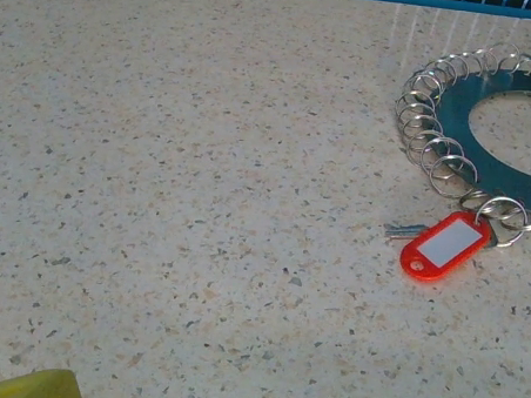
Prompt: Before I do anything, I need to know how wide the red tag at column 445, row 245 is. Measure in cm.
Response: Roughly 2.2cm.

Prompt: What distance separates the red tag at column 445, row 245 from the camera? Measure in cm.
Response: 21.1cm or so.

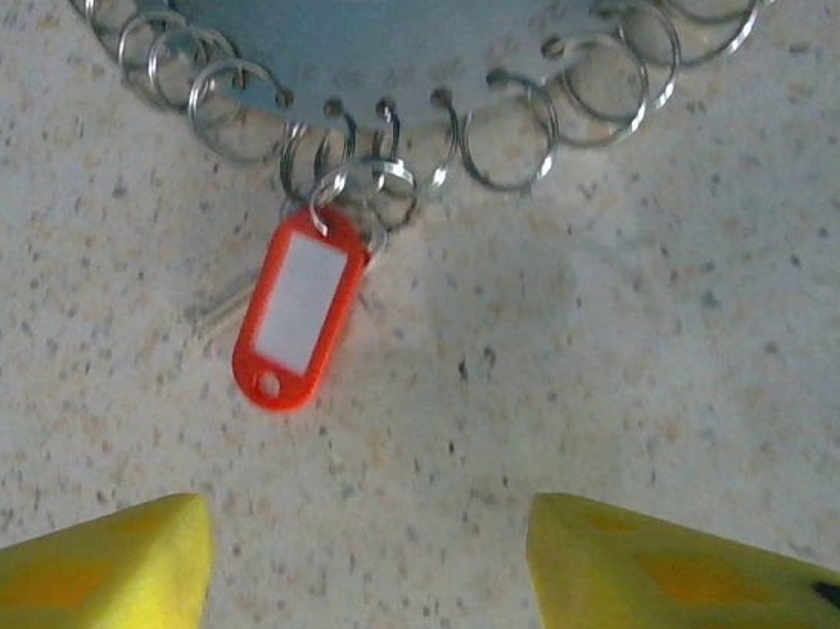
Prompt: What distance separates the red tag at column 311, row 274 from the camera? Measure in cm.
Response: 13.3cm or so.

